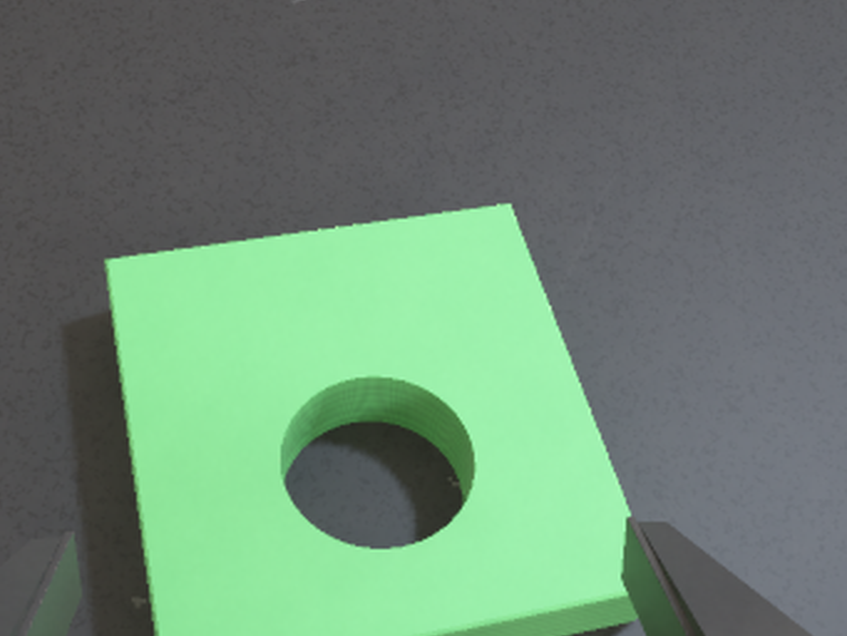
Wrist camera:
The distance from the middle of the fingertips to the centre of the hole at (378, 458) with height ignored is 2.2 cm.
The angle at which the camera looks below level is 53 deg.
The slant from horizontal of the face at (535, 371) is 0 deg.
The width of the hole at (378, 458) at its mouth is 2.9 cm.
